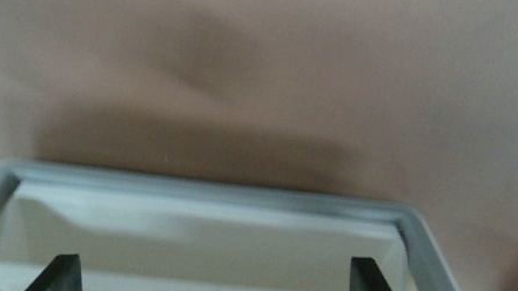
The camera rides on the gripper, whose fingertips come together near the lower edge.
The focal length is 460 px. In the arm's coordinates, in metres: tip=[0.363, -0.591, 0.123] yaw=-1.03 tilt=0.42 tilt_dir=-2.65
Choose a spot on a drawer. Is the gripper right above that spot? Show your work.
Drawer: pixel (204, 205)
Going straight down, the gripper lands at: (231, 108)
Error right in the picture ≈ -0.018 m
Error up in the picture ≈ -0.058 m
Picture right, in the arm's axes = (cos(yaw), sin(yaw)) = (cos(-1.03), sin(-1.03)) = (0.515, -0.857)
Picture up, in the arm's axes = (-sin(yaw), cos(yaw)) = (0.857, 0.515)
Move = error right × picture right + error up × picture up = -0.018 × (0.515, -0.857) + (-0.058) × (0.857, 0.515) = (-0.059, -0.014) m
Target = tip + move = (0.363, -0.591) + (-0.059, -0.014) = (0.304, -0.605) m
Length of the move = √((-0.059)² + (-0.014)²) = 0.061 m
Lined up (within 0.02 m)? 0.061 ≥ 0.02, so no
